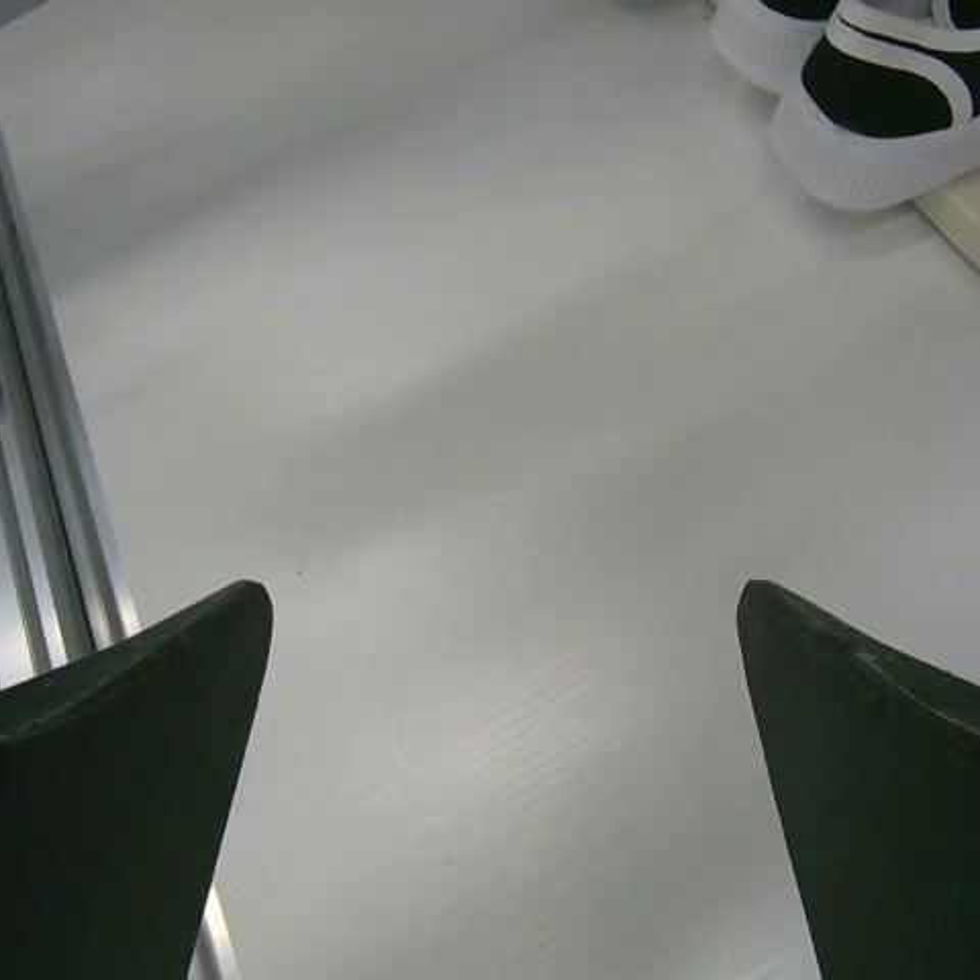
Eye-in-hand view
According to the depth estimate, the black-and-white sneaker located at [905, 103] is 33.2 centimetres from the camera.
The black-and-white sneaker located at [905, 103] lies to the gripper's right.
